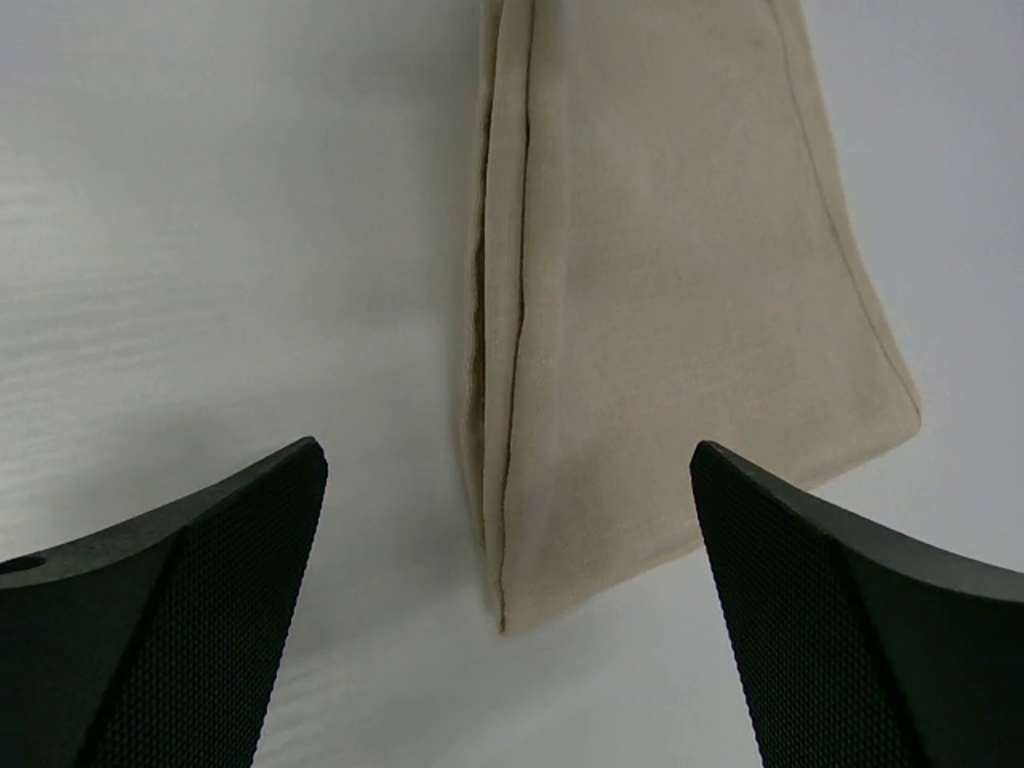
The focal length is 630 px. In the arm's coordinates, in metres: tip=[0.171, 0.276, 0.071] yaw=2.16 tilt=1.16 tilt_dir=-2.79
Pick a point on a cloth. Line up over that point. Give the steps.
Cloth: pixel (674, 296)
Where the gripper would land: (420, 474)
Gap right in the image ≈ 0.104 m
Gap up in the image ≈ 0.077 m
Image right, in the arm's axes = (cos(yaw), sin(yaw)) = (cos(2.16), sin(2.16)) = (-0.556, 0.831)
Image up, in the arm's axes = (-sin(yaw), cos(yaw)) = (-0.831, -0.556)
Move = gap right × image right + gap up × image up = 0.104 × (-0.556, 0.831) + 0.077 × (-0.831, -0.556) = (-0.122, 0.044) m
Target = tip + move = (0.171, 0.276) + (-0.122, 0.044) = (0.049, 0.320) m
Distance to move = √((-0.122)² + 0.044²) = 0.130 m
Lined up already (within 0.02 m)? 0.130 ≥ 0.02, so no
